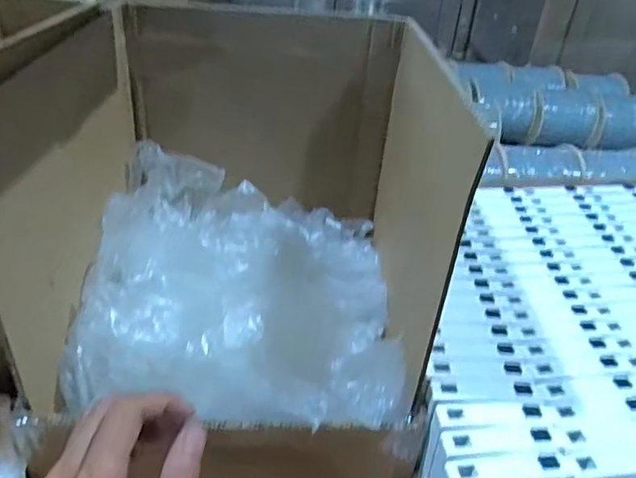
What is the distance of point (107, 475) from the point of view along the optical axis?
283mm

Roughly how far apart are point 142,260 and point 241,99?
20.0 cm

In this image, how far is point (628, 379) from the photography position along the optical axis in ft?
1.446

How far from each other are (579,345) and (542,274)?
96mm

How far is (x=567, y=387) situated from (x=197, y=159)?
0.422 meters

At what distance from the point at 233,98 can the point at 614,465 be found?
466mm

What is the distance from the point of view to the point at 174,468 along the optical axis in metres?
0.303

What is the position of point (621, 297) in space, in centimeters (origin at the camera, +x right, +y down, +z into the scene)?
(29.3, 5.7, 53.0)

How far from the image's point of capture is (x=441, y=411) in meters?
0.403

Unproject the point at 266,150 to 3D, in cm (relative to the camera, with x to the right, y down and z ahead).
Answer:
(-5.7, -9.8, 61.0)

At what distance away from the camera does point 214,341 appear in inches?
17.08

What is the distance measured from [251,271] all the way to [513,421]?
26.3cm

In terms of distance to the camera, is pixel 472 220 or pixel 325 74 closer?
pixel 325 74

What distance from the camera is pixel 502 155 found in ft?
7.006

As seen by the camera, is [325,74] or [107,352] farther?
[325,74]

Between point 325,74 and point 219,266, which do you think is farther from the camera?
point 325,74

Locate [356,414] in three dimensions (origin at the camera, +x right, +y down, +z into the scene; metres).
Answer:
(0.028, 0.128, 0.401)

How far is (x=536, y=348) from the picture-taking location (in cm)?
46.7

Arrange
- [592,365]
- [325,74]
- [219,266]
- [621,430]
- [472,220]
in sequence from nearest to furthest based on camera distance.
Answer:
[621,430] → [592,365] → [219,266] → [325,74] → [472,220]

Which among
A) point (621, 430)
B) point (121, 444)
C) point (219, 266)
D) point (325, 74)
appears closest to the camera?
point (121, 444)

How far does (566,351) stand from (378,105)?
1.009ft

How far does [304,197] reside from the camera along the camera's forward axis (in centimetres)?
63.4

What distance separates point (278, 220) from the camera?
24.76 inches
